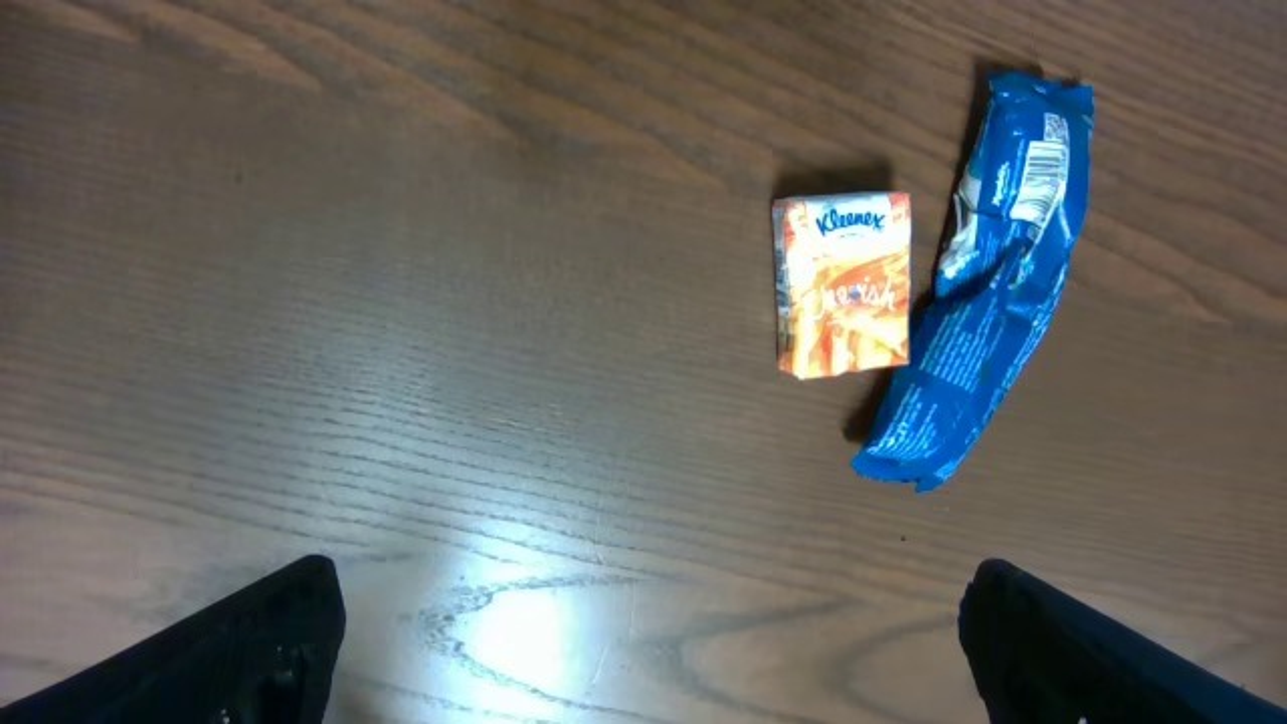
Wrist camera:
**Report the vector from the camera to the small orange tissue pack as three numbers in cm, with axes x right, y down, z forward.**
(7.7, -5.2, 26.1)

**Write the position of the white barcode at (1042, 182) relative to the camera as x, y, z, in cm, using the axes x right, y down, z forward.**
(16.6, -7.6, 27.2)

